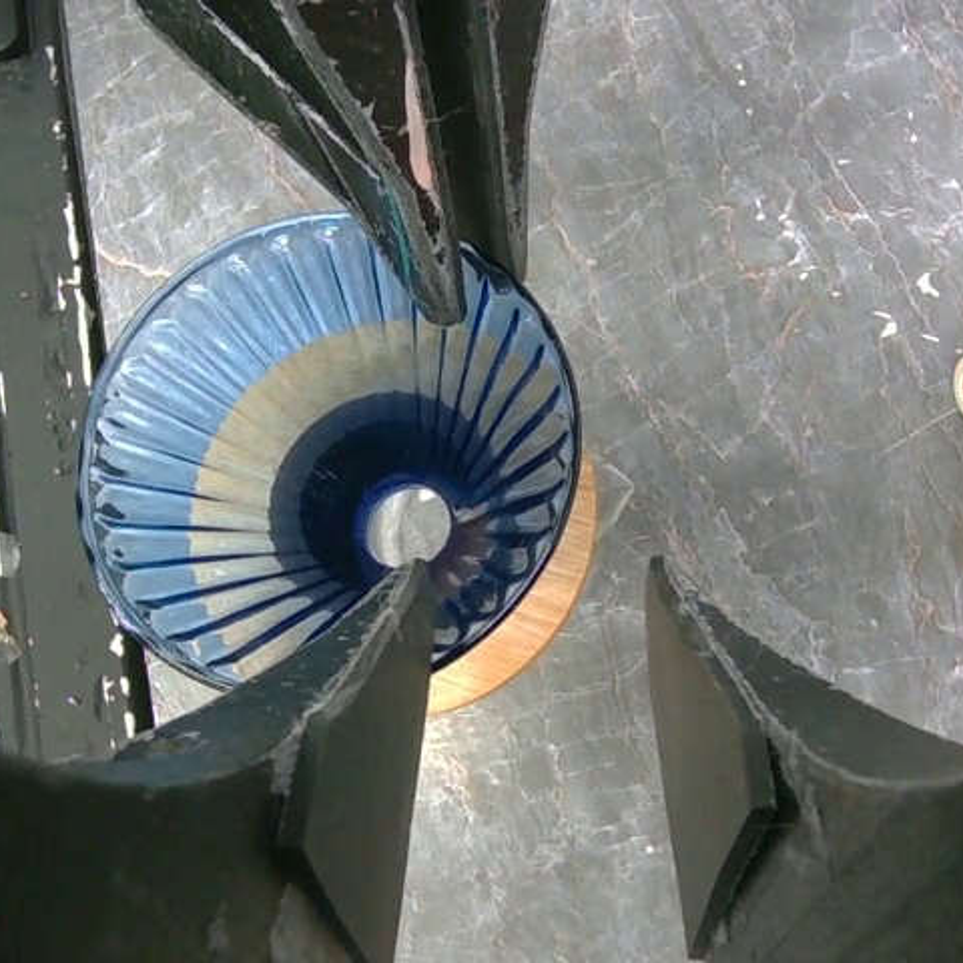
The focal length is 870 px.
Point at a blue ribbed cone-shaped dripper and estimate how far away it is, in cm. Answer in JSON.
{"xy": [289, 406], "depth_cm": 19.4}
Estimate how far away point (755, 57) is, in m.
0.38
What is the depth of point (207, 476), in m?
0.18
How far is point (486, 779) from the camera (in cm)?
35.2
